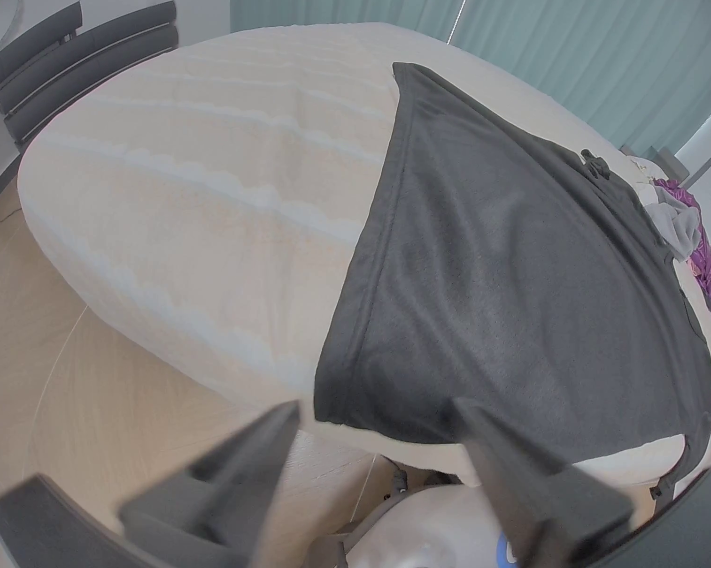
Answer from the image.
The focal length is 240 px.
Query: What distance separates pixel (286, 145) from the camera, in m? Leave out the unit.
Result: 0.154
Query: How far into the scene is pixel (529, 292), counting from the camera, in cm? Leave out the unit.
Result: 12.4
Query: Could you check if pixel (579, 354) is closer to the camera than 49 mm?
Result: No.
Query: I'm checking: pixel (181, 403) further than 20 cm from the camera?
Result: Yes.
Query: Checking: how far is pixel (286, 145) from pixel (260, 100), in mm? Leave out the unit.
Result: 84
